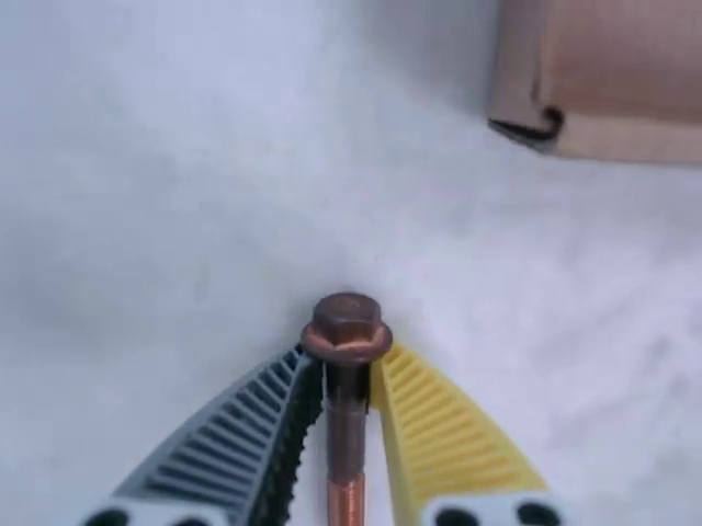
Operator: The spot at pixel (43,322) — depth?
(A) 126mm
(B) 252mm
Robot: (A) 126mm
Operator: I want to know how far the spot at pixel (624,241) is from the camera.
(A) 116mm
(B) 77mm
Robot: (A) 116mm
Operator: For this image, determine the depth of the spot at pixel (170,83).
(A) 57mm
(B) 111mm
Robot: (B) 111mm
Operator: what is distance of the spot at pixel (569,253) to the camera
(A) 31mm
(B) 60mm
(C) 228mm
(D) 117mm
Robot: (D) 117mm
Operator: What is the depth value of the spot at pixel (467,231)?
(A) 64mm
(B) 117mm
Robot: (B) 117mm
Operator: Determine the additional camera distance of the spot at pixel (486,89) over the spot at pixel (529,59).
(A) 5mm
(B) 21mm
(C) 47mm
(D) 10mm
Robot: (B) 21mm
